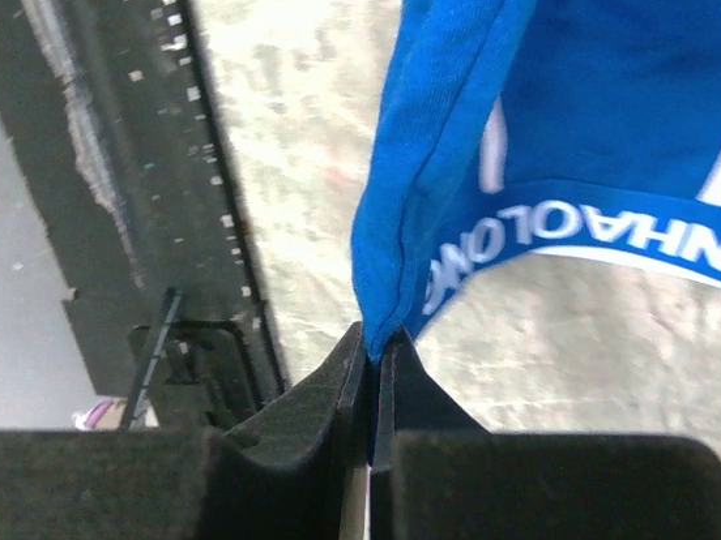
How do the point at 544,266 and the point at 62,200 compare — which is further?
the point at 62,200

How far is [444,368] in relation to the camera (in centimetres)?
28.2

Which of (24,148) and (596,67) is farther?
(24,148)

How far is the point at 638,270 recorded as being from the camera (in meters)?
0.233

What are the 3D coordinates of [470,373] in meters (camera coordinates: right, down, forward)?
(0.055, 0.051, 0.279)

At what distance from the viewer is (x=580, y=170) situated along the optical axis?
218 millimetres

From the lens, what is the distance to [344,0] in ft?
0.747

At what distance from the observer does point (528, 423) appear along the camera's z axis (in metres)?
0.280

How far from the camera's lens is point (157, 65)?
0.263m

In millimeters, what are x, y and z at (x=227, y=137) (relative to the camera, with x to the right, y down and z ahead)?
(-61, -62, 268)

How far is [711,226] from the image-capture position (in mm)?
210

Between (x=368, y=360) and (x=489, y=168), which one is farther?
(x=489, y=168)

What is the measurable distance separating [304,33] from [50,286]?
21.4cm

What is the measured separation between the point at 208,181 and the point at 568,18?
0.579ft

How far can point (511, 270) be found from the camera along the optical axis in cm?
25.1

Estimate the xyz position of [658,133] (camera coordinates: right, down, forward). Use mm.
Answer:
(112, -51, 205)

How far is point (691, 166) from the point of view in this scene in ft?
0.673

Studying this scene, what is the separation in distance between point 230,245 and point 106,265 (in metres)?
0.077

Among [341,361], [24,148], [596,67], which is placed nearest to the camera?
[341,361]

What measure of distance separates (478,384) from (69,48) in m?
0.252

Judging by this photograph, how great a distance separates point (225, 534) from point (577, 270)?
9.05 inches

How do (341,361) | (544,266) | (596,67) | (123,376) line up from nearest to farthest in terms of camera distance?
(341,361) < (596,67) < (544,266) < (123,376)

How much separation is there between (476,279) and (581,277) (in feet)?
0.153
